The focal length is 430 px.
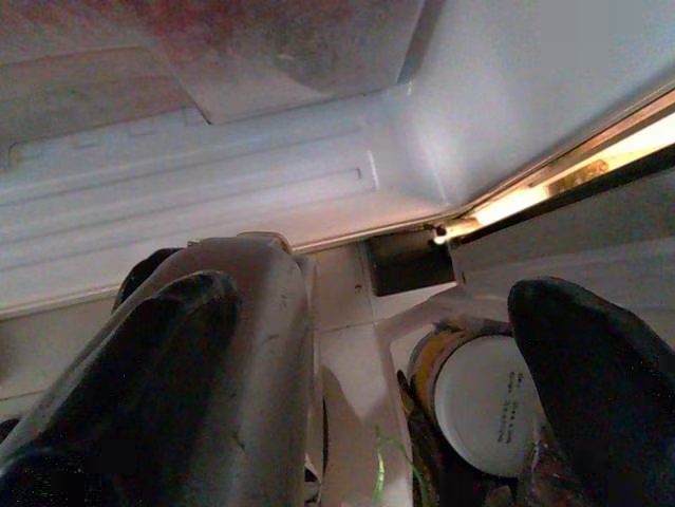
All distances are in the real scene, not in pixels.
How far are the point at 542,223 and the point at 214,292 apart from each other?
0.642ft

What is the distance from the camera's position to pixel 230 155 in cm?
35.2

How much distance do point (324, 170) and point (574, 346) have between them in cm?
29.1

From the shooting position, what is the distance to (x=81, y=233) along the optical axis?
1.200 feet

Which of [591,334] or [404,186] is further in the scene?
[404,186]

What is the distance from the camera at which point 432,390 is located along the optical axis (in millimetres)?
252

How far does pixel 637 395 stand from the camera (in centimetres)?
6.4

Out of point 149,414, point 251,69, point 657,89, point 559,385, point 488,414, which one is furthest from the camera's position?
point 251,69

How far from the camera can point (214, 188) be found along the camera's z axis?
35.4cm

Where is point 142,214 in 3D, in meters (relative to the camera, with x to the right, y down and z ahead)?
(-0.164, -0.032, 0.358)

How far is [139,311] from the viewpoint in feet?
0.251

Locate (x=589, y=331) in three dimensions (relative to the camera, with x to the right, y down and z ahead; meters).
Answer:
(0.044, 0.014, 0.074)

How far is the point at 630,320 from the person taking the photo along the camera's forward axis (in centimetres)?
7.1

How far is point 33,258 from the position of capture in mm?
372

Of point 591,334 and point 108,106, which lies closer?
point 591,334

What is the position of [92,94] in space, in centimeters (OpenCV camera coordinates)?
(-19.6, -12.7, 34.0)

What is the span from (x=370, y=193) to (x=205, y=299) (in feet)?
0.961

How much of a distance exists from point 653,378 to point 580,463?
0.080 feet

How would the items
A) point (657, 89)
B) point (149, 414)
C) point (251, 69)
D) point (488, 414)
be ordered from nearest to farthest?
point (149, 414)
point (657, 89)
point (488, 414)
point (251, 69)

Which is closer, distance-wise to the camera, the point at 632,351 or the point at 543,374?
the point at 632,351

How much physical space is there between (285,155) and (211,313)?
28.0 cm

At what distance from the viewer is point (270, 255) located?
0.492ft

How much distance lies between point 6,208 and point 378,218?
0.313m
